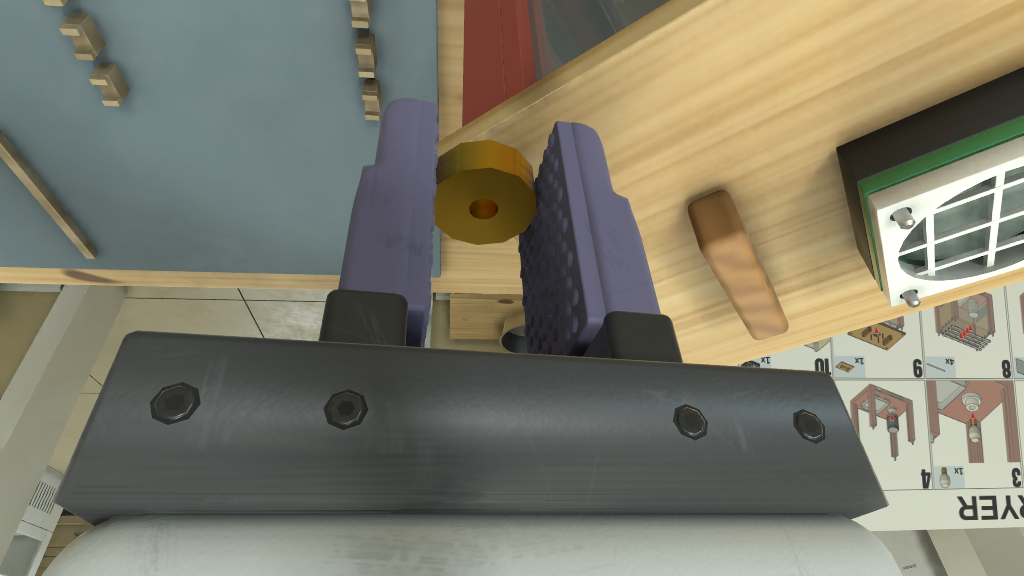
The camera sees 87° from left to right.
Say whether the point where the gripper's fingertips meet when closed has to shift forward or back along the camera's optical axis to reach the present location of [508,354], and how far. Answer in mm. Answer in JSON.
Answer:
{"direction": "back", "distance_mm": 58}

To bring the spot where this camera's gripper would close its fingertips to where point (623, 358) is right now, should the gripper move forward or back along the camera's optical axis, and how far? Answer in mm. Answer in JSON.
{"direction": "back", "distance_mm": 48}

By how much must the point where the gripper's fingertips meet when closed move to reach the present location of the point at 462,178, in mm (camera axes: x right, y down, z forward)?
(-4, 3, -13)

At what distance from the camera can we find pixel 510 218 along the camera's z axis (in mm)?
126

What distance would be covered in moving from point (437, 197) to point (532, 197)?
0.021 metres

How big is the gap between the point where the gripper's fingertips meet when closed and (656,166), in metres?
0.063

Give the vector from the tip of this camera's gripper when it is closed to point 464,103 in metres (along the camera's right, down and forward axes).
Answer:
(-0.009, -0.035, 0.050)

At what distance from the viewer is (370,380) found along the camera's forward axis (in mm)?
64

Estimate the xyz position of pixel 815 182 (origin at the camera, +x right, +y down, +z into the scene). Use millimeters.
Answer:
(97, -34, 172)

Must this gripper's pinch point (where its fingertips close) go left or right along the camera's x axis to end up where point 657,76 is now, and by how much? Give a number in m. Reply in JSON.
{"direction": "right", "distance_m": 0.045}

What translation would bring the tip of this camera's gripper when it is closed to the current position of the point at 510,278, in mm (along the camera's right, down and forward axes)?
(5, 16, 447)

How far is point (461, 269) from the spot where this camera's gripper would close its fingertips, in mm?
434

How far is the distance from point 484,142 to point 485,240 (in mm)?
24

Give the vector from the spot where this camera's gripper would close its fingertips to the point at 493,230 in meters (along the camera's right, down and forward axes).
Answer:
(0.002, 0.013, 0.001)

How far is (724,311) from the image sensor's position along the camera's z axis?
23.2 cm

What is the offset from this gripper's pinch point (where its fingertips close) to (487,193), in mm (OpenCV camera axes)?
(1, 6, -9)

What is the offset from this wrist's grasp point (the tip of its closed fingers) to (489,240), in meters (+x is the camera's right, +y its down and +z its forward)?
(0.001, 0.015, 0.003)

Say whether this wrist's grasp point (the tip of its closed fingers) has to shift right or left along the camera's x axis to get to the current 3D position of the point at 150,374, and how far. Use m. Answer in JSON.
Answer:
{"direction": "left", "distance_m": 0.033}

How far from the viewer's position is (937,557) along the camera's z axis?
3124 mm

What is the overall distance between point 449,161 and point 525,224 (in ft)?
0.077
